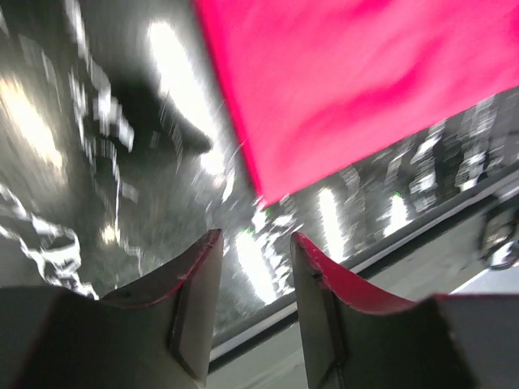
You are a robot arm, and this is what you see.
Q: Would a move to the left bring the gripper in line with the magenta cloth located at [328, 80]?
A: no
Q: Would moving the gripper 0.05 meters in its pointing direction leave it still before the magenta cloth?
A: yes
